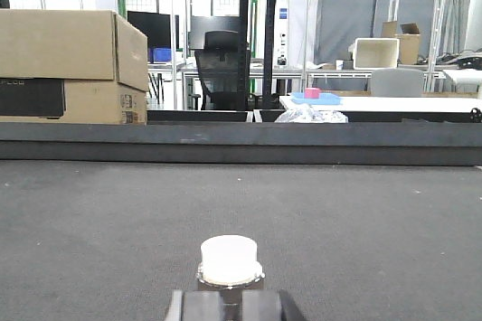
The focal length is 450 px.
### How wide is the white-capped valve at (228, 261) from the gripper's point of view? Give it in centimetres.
Roughly 4 centimetres.

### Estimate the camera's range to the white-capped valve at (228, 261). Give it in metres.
Roughly 0.31 metres.

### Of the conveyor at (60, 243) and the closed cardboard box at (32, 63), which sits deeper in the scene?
The closed cardboard box.

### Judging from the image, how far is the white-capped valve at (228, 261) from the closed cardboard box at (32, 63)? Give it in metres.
Roughly 0.78 metres.

